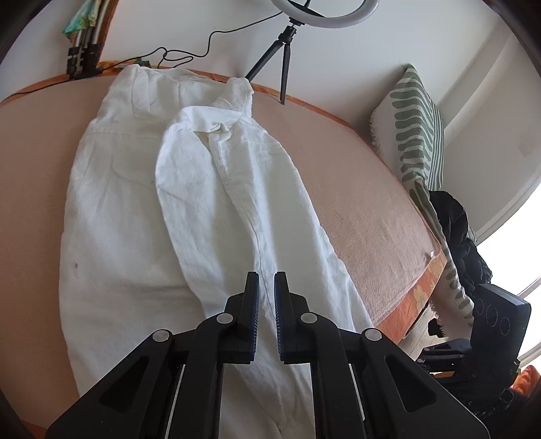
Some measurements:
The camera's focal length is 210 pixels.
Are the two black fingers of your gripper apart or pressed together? Slightly apart
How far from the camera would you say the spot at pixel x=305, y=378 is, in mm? It's about 111 millimeters away.
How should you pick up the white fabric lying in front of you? Pinch a raised fold or an edge gently and lift slowly so the soft fabric doesn't snag or bunch up.
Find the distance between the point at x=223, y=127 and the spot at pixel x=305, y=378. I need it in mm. I get 252 millimeters.
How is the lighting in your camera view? The scene is brightly lit, with an overexposed white patch at the right edge.
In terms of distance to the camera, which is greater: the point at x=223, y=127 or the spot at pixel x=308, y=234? It's the point at x=223, y=127.
